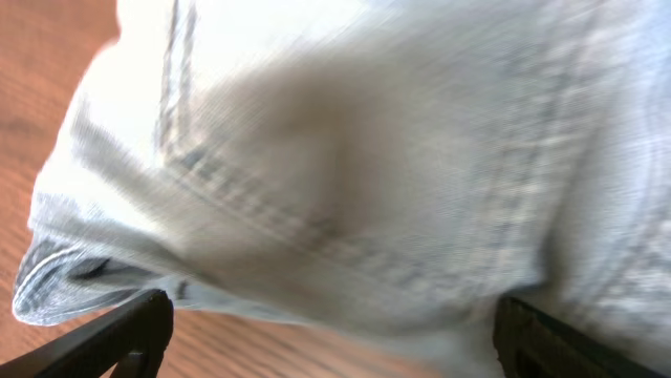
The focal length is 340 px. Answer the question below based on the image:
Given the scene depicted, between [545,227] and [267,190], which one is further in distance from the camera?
[267,190]

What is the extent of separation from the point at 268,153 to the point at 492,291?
94 mm

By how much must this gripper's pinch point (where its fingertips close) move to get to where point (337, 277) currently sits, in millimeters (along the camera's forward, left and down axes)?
(32, -1, -1)

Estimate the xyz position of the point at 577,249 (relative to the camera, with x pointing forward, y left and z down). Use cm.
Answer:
(9.9, -7.0, 1.7)

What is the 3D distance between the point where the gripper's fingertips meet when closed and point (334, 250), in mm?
35

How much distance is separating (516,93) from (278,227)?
0.097 meters

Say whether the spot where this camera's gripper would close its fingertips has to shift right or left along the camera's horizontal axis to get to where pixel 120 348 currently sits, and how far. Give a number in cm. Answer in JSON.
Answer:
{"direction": "left", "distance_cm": 4.6}

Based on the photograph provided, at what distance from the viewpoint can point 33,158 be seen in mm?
190

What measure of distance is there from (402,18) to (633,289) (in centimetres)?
11.2

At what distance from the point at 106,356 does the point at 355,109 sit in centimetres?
10.2

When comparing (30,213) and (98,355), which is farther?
(30,213)

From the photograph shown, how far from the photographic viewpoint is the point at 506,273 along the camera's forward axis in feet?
0.348

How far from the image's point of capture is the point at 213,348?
0.159m

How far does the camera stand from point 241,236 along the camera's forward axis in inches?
5.40

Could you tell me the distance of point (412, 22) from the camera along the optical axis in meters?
0.122

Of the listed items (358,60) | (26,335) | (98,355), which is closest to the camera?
(98,355)

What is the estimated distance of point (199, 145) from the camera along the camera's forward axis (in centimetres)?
14.5

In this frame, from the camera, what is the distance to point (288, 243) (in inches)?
5.23

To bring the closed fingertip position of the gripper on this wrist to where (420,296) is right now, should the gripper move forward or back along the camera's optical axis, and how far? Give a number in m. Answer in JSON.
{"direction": "forward", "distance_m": 0.019}

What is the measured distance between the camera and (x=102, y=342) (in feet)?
0.222

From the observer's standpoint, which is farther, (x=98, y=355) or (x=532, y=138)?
(x=532, y=138)

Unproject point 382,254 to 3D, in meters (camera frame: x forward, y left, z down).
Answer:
(0.121, -0.016, 0.023)

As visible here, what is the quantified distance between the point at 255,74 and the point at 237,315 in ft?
0.345

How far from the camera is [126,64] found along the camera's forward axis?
0.568 feet

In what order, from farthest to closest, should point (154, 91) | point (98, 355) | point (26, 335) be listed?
1. point (26, 335)
2. point (154, 91)
3. point (98, 355)

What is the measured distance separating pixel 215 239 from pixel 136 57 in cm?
10.6

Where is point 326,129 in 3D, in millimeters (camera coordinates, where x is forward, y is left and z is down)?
(130, 4, -23)
